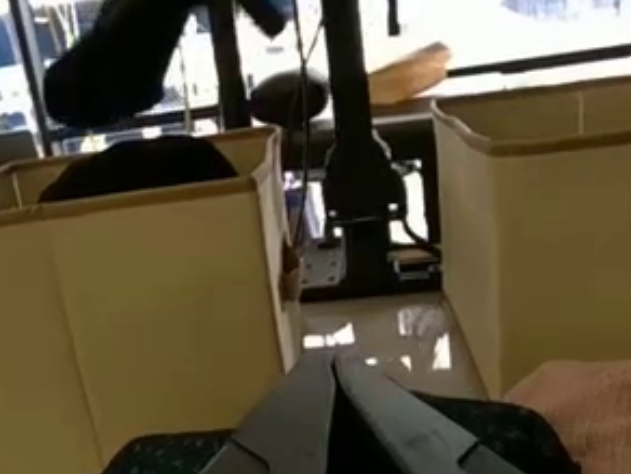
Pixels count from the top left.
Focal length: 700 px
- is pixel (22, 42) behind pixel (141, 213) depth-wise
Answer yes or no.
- yes
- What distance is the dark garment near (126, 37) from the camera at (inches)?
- 17.9 inches
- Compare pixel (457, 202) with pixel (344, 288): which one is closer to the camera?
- pixel (457, 202)
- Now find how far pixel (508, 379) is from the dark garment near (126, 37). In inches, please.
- 14.0 inches
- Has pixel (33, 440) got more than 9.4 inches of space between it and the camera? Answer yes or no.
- yes
